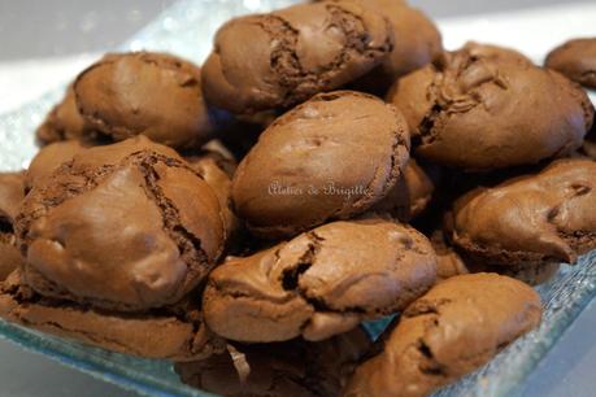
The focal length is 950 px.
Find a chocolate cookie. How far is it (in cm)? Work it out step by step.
Location: (320, 282)
Opposite edges: (205, 313), (434, 253)
Size in pixels = √((434 - 205)² + (313 - 253)²) = 237 px
True size ≈ 5.3 cm
Depth = focal length × true size / size in pixels = 950 × 5.3 / 237 = 21.2 cm
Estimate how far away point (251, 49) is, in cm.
25.5
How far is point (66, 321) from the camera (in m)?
0.221
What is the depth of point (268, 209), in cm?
23.0
